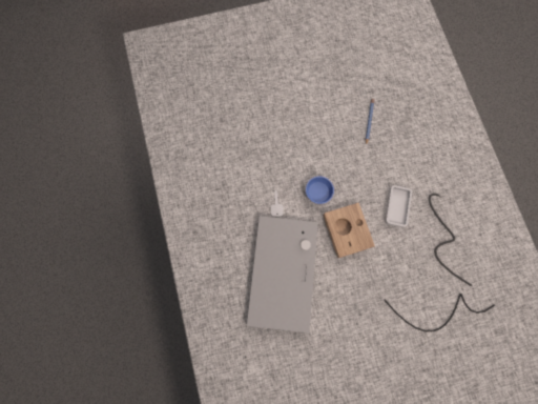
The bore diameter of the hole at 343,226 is 3.5 cm.
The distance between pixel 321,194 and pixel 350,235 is 10.3 cm.
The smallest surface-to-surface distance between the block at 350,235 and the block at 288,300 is 1.7 cm.
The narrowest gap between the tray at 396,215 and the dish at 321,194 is 11.5 cm.
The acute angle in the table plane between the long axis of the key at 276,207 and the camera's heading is 6 degrees.
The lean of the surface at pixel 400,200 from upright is 89 degrees.
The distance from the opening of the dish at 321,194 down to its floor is 1.7 cm.
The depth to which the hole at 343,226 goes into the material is 1.8 cm.
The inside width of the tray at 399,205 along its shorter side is 3.5 cm.
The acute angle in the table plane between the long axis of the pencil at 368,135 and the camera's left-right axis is 79 degrees.
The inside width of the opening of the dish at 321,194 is 5.4 cm.
